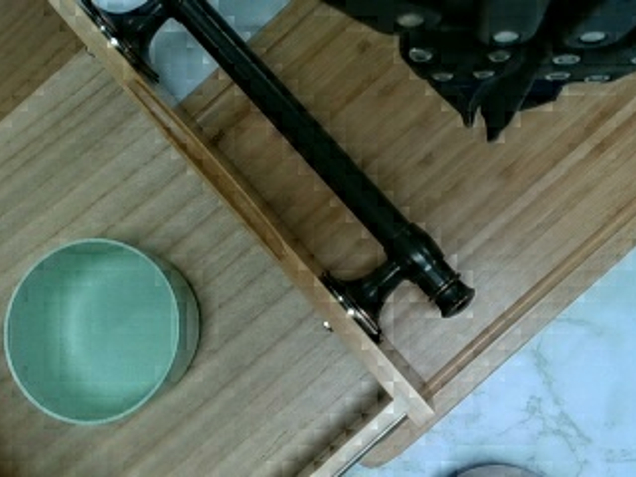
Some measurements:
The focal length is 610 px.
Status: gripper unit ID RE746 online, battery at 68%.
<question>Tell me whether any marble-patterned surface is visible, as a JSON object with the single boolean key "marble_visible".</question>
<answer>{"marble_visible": true}</answer>
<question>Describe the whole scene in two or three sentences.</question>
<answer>A wooden drawer with a black bar handle on its front is seen from above, with a pale green bowl sitting on the wood at the left. A black gripper with metal fasteners reaches in from the top right. A pale marbled surface shows at the lower right.</answer>
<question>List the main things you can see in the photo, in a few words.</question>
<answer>Green bowl, black bar handle, wooden drawer, marbled surface, black gripper</answer>
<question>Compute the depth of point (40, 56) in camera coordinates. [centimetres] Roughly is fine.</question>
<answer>44 cm</answer>
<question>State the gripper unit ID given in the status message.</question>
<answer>The gripper unit ID is RE746.</answer>
